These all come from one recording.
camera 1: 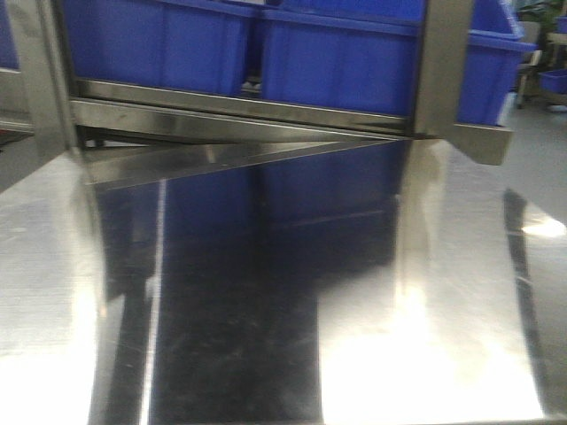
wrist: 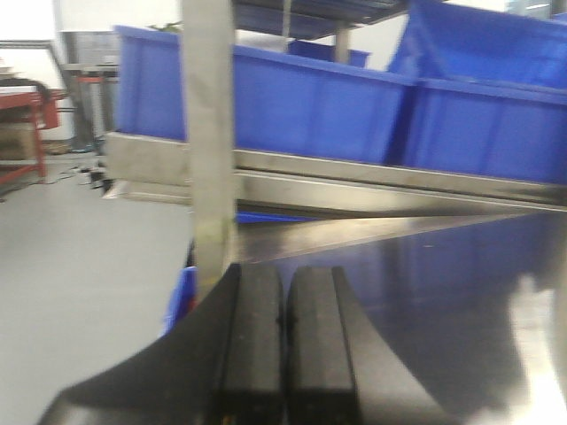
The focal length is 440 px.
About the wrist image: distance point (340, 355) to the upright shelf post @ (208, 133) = 54.9 centimetres.
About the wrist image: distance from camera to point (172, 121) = 68.1 centimetres.
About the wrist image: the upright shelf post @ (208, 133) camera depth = 60.8 centimetres.
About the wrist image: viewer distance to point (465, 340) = 35.4 centimetres.
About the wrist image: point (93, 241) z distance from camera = 219.3 centimetres.
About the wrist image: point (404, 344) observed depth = 34.7 centimetres.
